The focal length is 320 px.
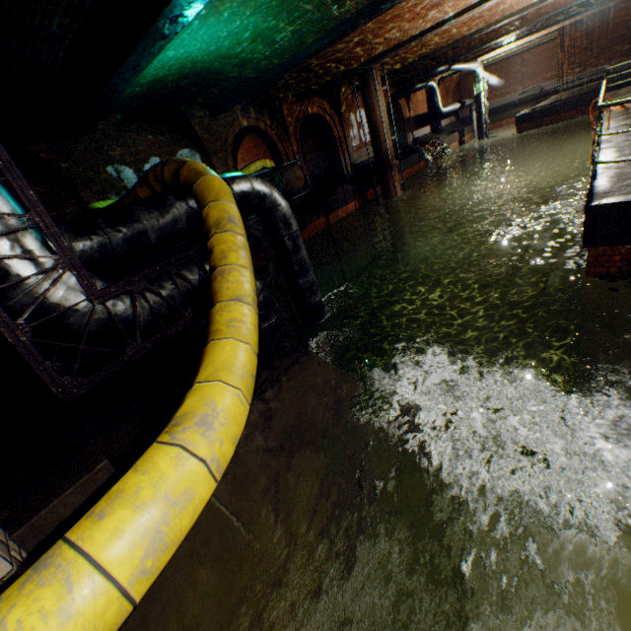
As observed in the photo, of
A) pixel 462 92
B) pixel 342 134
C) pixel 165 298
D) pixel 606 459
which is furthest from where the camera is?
pixel 462 92

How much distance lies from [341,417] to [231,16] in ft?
25.8

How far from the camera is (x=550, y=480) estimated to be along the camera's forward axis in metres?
6.26

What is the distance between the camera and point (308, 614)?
62.8 inches

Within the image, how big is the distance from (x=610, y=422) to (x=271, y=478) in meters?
7.43

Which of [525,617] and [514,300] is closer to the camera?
[525,617]

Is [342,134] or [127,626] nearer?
[127,626]

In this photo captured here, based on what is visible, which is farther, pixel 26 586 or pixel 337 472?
pixel 337 472

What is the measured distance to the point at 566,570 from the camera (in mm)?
1697

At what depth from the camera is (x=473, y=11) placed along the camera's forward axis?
9.83 m

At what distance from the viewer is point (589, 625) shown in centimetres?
147

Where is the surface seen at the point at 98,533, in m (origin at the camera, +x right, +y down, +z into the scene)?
(-0.83, 0.83, 1.21)

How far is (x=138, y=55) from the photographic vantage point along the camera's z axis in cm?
542

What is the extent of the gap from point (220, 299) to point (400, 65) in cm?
1840

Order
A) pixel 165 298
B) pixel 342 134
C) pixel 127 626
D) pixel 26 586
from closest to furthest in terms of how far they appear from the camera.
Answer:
pixel 26 586
pixel 127 626
pixel 165 298
pixel 342 134

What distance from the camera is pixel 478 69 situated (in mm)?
25109

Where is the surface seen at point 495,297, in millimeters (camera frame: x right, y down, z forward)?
(7365, -747, 12914)

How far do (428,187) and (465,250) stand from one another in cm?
855

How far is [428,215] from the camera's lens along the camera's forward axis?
2398cm

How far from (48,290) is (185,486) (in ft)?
6.98

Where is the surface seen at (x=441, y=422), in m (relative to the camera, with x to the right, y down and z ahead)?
(0.96, 0.82, 2.40)

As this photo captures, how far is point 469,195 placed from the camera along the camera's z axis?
89.6ft

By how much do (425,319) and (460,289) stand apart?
2.63m
